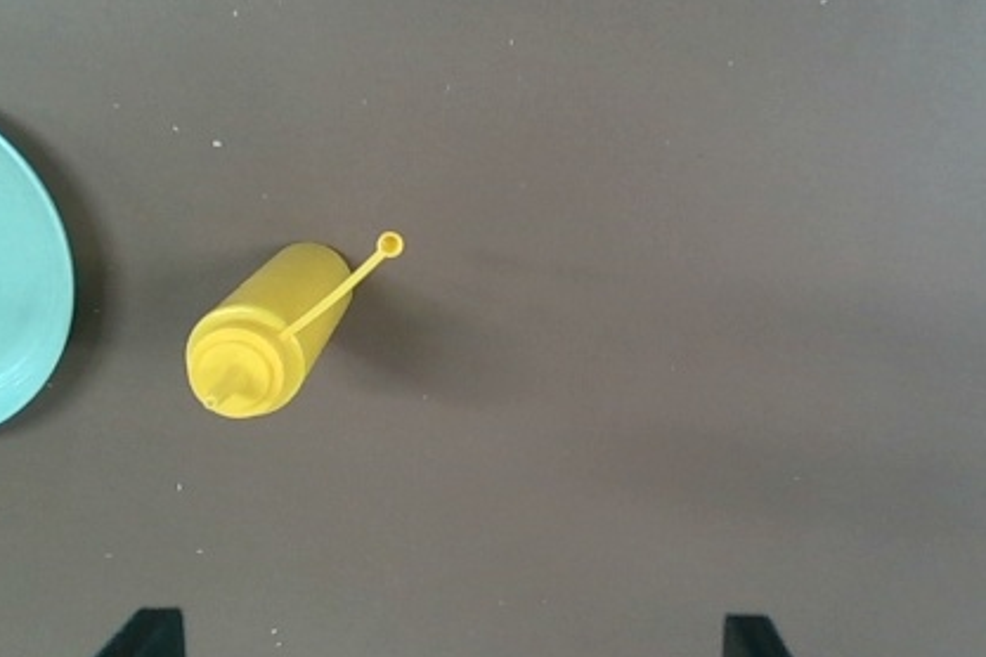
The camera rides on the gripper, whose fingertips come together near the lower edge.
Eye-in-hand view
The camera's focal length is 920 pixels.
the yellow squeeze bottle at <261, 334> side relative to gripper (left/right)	left
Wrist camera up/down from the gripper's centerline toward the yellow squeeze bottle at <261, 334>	up
